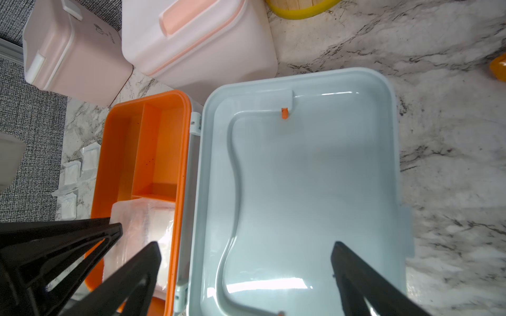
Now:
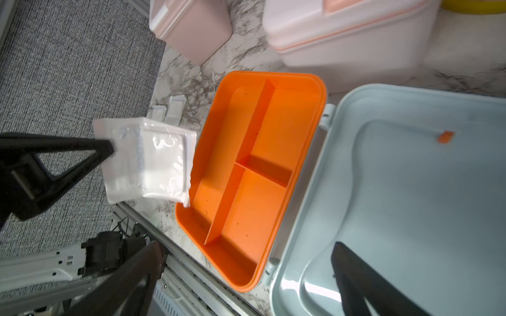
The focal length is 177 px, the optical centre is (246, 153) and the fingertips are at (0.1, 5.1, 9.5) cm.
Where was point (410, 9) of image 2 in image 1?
[229, 21]
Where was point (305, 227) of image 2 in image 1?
[207, 236]
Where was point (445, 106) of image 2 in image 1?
[275, 89]
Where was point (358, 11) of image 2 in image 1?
[191, 29]
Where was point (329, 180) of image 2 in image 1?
[215, 182]
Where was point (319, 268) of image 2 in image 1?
[231, 266]
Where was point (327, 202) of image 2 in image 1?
[219, 204]
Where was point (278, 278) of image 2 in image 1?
[192, 296]
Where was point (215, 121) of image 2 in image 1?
[113, 160]
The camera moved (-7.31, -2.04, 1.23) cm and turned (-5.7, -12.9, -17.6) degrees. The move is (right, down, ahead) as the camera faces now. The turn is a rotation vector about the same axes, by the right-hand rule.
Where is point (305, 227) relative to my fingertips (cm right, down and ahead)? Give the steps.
Match in image 1: (207, 236)
Lens distortion: small
Corrected for the turn = (207, 236) rotated by (5.7, 12.9, 17.6) degrees = (229, 205)
Shift in x = 229 - 305 = -76 px
Pixels from centre = 229 - 246 = -17 px
Depth = (focal length * move right - pixels from centre * move ahead) / shift = (177 * (-7.31) - (-17) * 1.23) / (-76) = (-1293.87 - (-20.91)) / (-76) = -1272.96 / (-76) = 16.7 cm
Right of the camera ≈ 5.6 cm
Down from the camera ≈ 6.5 cm
From the fingertips = (right, down, depth) - fingertips = (5.6, 6.5, 16.7) - (0.1, 5.1, 9.5) = (5.5, 1.4, 7.2) cm
Between the fingers? no
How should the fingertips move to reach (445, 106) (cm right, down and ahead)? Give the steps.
Match in image 1: (275, 89)
Lens distortion: small
Corrected for the turn = (275, 89) rotated by (5.7, 12.9, 17.6) degrees = (344, 82)
Shift in x = 344 - 445 = -101 px
Pixels from centre = 344 - 246 = 98 px
Depth = (focal length * move right - pixels from centre * move ahead) / shift = (177 * (-7.31) - 98 * 1.23) / (-101) = (-1293.87 - 120.54) / (-101) = -1414.41 / (-101) = 14.0 cm
Right of the camera ≈ 15.8 cm
Down from the camera ≈ -3.5 cm
From the fingertips = (right, down, depth) - fingertips = (15.8, -3.5, 14.0) - (0.1, 5.1, 9.5) = (15.7, -8.6, 4.5) cm
Between the fingers? no
